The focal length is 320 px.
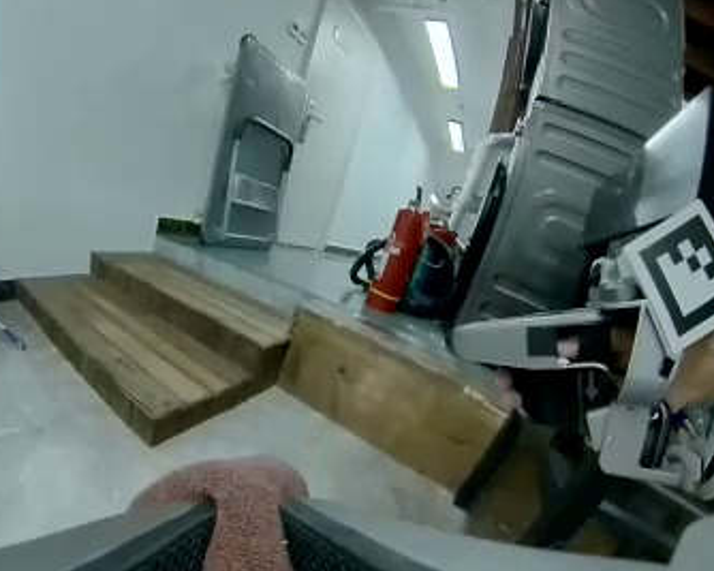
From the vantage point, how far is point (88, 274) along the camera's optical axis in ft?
3.615

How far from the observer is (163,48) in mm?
1157

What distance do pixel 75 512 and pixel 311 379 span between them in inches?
29.25

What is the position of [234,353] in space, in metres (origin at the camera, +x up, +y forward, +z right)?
(-0.194, 0.861, -0.345)

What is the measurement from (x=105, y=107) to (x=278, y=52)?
1.282m

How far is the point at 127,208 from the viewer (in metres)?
1.241

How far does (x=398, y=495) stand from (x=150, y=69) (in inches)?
73.20

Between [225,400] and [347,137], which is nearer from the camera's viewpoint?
[225,400]

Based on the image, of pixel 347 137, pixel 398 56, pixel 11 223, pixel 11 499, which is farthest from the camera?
pixel 398 56

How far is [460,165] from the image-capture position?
20.189 feet

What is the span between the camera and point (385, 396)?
0.907m

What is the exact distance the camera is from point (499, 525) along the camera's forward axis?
30.48 inches

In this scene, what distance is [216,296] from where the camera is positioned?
3.595 feet

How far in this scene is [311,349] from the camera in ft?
3.209

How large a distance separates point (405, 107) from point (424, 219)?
3.565 metres

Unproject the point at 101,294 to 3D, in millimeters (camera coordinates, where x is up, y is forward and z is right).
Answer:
(-3, 961, -941)

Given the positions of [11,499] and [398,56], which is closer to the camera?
[11,499]

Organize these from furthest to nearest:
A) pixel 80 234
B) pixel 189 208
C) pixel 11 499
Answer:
1. pixel 189 208
2. pixel 80 234
3. pixel 11 499

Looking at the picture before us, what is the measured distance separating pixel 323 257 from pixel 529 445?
2.164m

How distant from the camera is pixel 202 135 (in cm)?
153.7

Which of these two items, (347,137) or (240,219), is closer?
(240,219)

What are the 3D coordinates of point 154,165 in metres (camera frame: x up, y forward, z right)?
(0.618, 1.322, -0.918)

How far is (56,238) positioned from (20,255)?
0.170m
